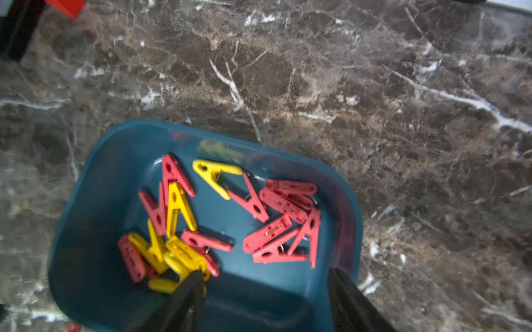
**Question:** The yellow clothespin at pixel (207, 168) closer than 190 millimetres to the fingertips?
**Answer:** Yes

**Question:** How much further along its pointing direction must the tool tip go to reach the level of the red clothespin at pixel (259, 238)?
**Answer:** 8.7 centimetres

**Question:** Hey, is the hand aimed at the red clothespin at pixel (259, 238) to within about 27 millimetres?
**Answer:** No

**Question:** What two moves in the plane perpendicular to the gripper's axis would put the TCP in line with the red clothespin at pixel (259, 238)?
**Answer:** 0.5 centimetres to the left; 6.3 centimetres down

